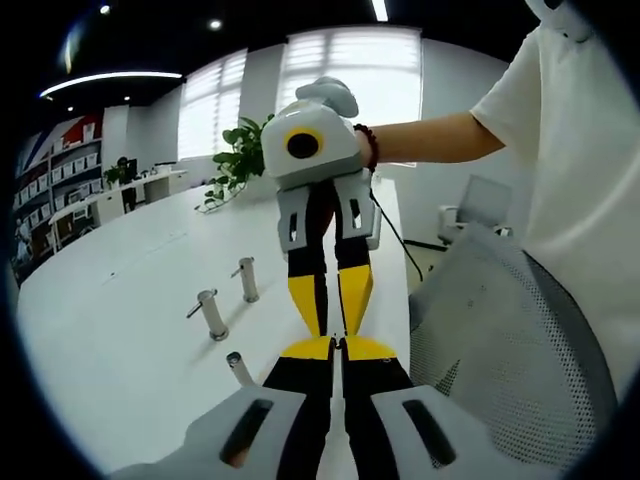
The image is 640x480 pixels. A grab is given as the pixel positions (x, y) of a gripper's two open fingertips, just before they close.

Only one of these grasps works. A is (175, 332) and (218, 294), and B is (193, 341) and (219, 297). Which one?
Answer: B

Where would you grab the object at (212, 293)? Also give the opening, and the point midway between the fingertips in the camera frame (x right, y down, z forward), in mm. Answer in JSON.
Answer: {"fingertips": [[186, 340], [229, 299]], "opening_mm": 84, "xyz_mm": [-146, 87, 203]}

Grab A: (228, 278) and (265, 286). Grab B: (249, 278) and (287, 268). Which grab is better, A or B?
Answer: A

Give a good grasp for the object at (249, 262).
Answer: [[227, 284], [267, 275]]

